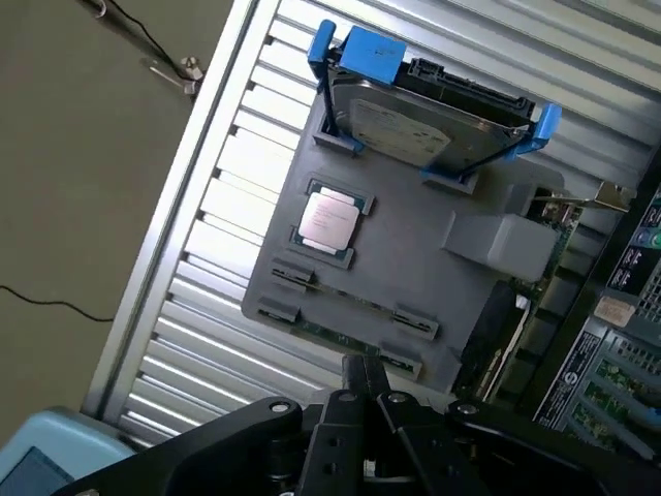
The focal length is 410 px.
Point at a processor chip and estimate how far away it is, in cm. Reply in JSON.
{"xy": [328, 219], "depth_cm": 32.8}
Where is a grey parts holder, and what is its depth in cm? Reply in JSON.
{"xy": [405, 299], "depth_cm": 34.5}
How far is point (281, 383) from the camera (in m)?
0.368
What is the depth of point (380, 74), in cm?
18.1
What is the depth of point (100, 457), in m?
0.335
